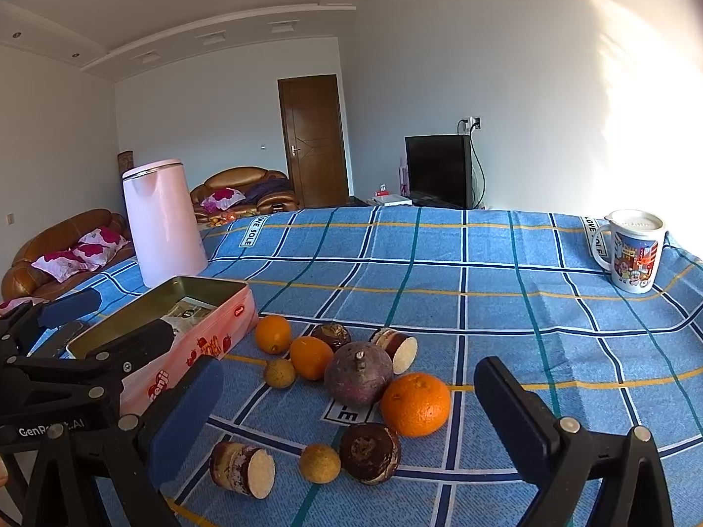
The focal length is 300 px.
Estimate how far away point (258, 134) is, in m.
3.927
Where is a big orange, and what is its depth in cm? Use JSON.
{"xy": [417, 401], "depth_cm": 17.3}
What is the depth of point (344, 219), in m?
0.531
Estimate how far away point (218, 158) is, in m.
3.862
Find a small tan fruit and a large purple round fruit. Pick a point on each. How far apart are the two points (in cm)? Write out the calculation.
Small tan fruit: pixel (320, 466), depth ≈ 14.8 cm
Large purple round fruit: pixel (359, 373), depth ≈ 19.5 cm
Gap in the image plane ≈ 5.0 cm
Depth gap = 19.5 - 14.8 = 4.7 cm
Distance = √(gap in the image plane² + depth gap²) = √(5.0² + 4.7²) = 6.9 cm
